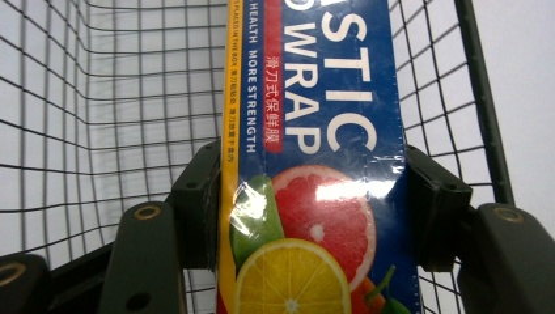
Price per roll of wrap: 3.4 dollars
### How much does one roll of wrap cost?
3.4 dollars

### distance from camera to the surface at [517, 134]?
The camera is 18cm from the surface at [517, 134].

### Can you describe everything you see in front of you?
I see a blue box of plastic wrap with pictures of citrus fruit on it, between the black fingers of my gripper. Behind it is a dark wire mesh basket, with a pale surface visible through the mesh.

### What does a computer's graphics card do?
A graphics card processes and produces the images shown on a computer's screen.

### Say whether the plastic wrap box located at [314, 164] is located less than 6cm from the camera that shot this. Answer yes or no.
No

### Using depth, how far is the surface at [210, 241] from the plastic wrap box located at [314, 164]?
It's about 4cm.

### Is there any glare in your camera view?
Yes, there are bright reflections on the shiny surface of the package.

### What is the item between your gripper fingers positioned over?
The item is over a dark wire mesh basket.

